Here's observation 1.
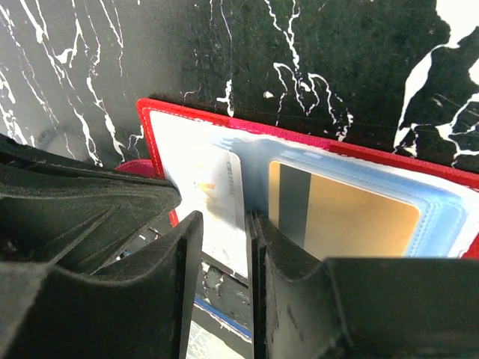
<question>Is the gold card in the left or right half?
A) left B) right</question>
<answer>B)</answer>
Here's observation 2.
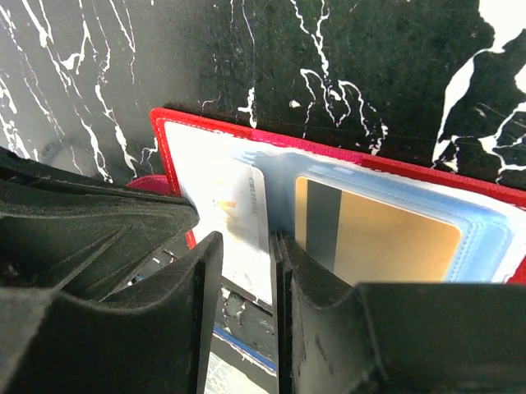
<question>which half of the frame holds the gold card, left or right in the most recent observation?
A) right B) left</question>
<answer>A)</answer>
